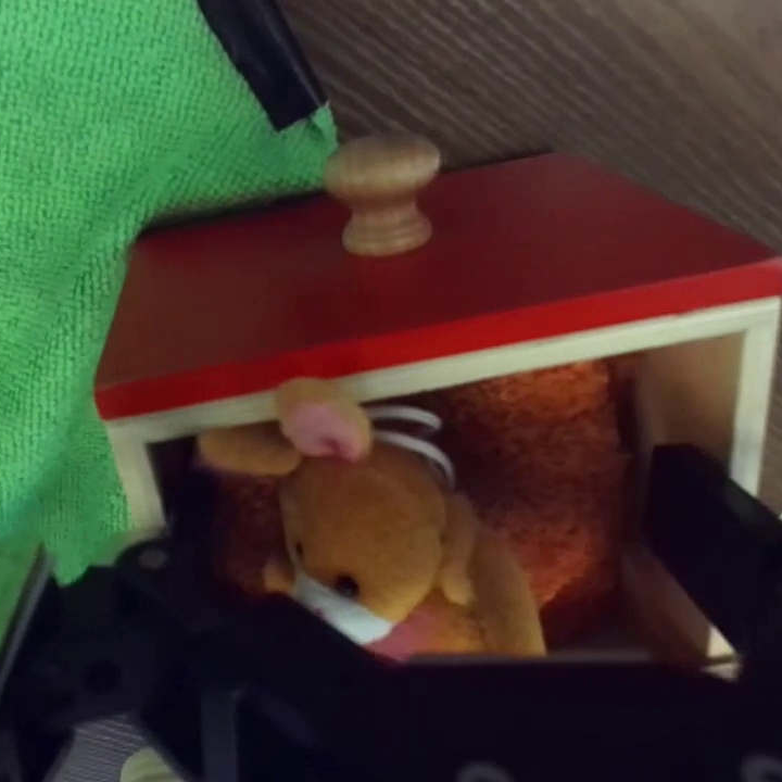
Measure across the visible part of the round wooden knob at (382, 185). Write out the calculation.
True size ≈ 2.3 cm
Endpoints: (382, 136), (382, 255)
Size in the image = 255 - 136 = 119 px
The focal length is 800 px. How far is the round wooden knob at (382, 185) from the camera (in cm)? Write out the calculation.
Depth = focal length × true size / size in the image = 800 × 2.3 / 119 = 15.5 cm
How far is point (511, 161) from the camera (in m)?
0.21
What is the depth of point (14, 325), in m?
0.22
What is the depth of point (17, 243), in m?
0.21
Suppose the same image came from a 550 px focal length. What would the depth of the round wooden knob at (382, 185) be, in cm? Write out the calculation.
Depth = focal length × true size / size in the image = 550 × 2.3 / 119 = 10.6 cm
